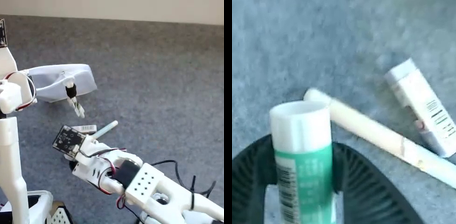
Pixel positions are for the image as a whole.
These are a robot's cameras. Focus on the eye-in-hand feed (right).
**Question:** What is the longest dimension of the small white boxed eraser at (425, 108)? Answer in a sentence.
**Answer:** In the real world, the longest dimension of the small white boxed eraser at (425, 108) is about 59 mm.

**Question:** depth from camera for the small white boxed eraser at (425, 108)
Answer in a sentence.
**Answer:** The small white boxed eraser at (425, 108) appears at a camera distance of 183 mm.

**Question:** I'm wondering how far the small white boxed eraser at (425, 108) is from the long white pen at (411, 153). Answer in a sentence.
**Answer:** A string stretched from the long white pen at (411, 153) to the small white boxed eraser at (425, 108) would measure 27 mm.

**Question:** The small white boxed eraser at (425, 108) — how wide is it in reality? Answer in a sentence.
**Answer:** In reality, the small white boxed eraser at (425, 108) is 17 mm wide.

